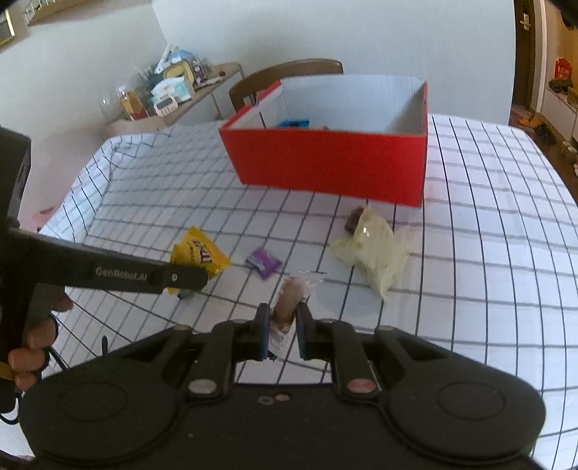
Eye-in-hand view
As for the surface at 142,124 and the surface at 255,303, the farther away is the surface at 142,124.
Of the surface at 406,198 and the surface at 509,292, the one farther from the camera is the surface at 406,198.
Of the surface at 175,225 and the surface at 472,82, the more distant from the viewpoint is the surface at 472,82.
The z-distance from the camera to the surface at 368,378 is 5.9 centimetres.
The distance from the surface at 255,303 to the surface at 509,292 is 28.3 centimetres.
